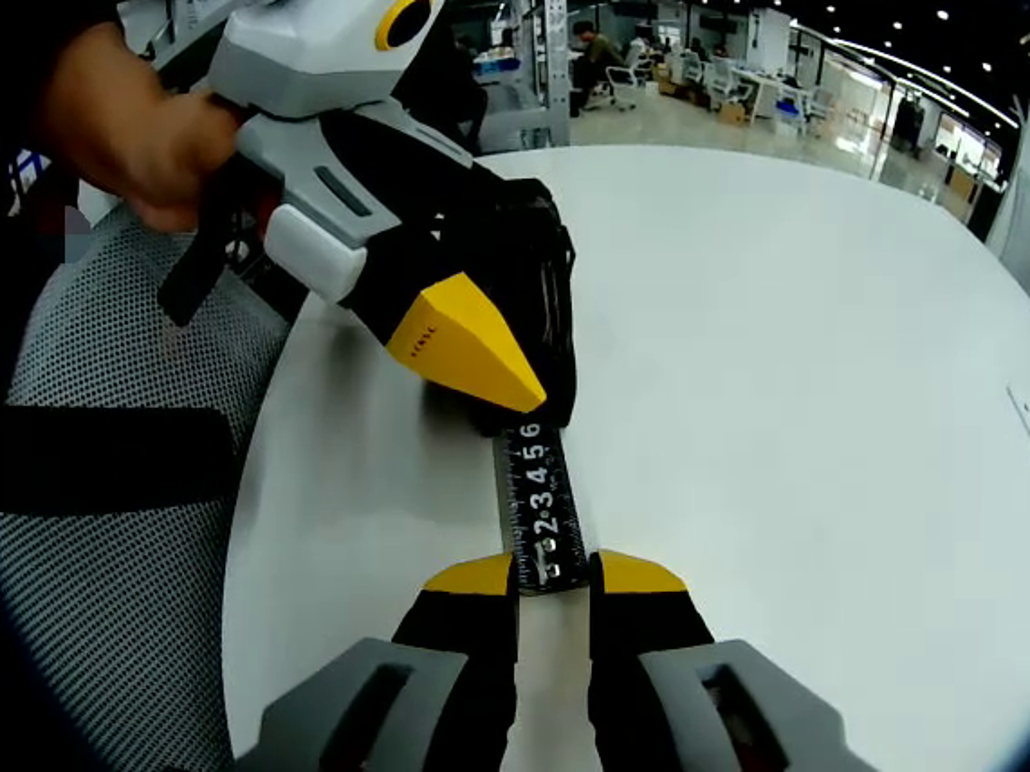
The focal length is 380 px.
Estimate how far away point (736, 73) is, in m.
3.053
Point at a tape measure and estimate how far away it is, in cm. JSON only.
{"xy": [527, 451], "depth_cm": 14.0}
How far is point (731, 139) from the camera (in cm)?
286.8
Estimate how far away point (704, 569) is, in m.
0.119
